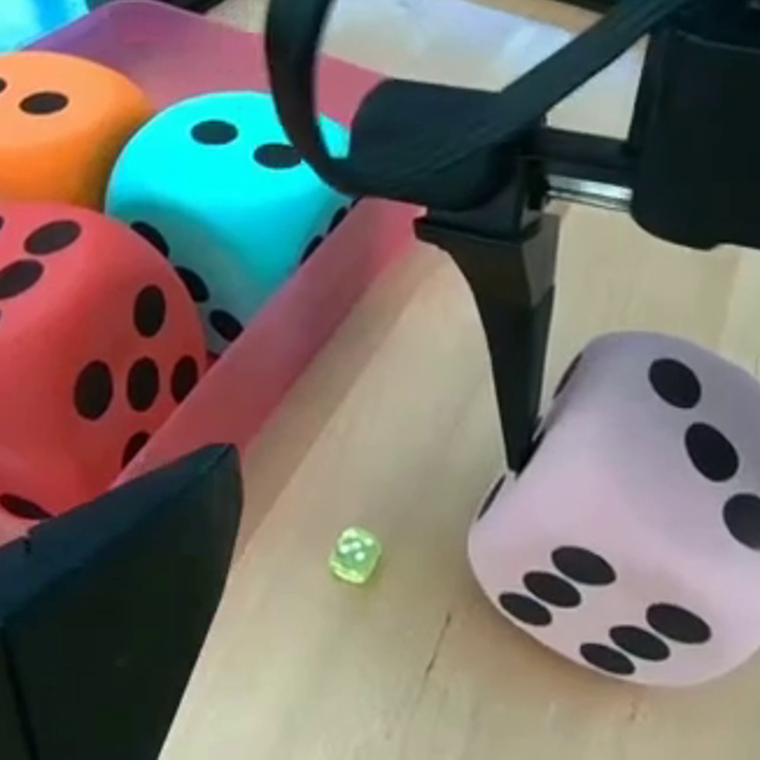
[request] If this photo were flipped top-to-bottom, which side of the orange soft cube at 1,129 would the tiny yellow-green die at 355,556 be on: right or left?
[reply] right
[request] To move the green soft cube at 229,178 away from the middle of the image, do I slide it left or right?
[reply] left
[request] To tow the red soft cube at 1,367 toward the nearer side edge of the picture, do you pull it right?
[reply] no
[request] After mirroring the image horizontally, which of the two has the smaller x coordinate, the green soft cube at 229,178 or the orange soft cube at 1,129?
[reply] the green soft cube
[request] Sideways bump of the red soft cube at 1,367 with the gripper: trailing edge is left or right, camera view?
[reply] right
